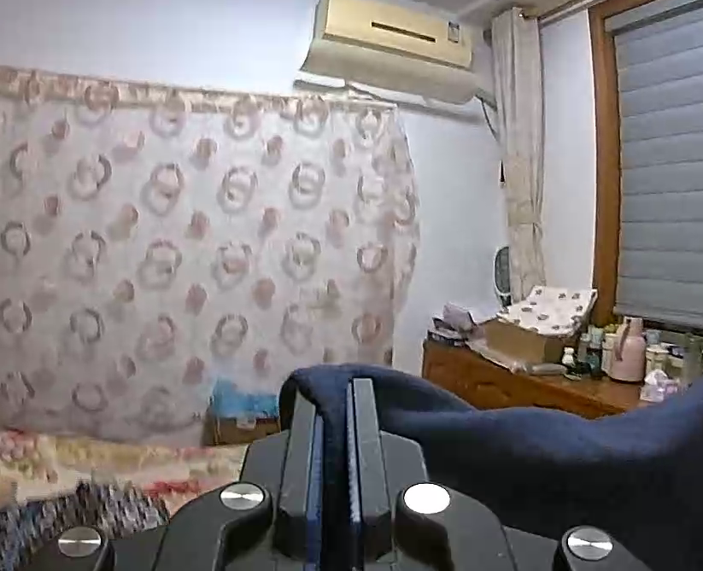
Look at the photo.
What distance separates the spot at pixel 54,470 from the camera? Tell me briefly. About 4 feet from the camera.
How far from the camera would you say the spot at pixel 552,296 is? Tell me briefly. 7 feet or so.
Q: distance between the spot at pixel 311,157 and the spot at pixel 54,470? Tell me briefly. Roughly 5 feet.
what is distance of the spot at pixel 609,115 to the camera
Tell me briefly. Roughly 7 feet.
So how far away from us is the spot at pixel 166,231 in this picture? Tell me briefly. About 7 feet.
How far into the scene is the spot at pixel 311,157, counting from the camera? Tell me briefly. About 8 feet from the camera.
Can you tell how far the spot at pixel 221,54 is from the camera? Tell me briefly. About 7 feet.
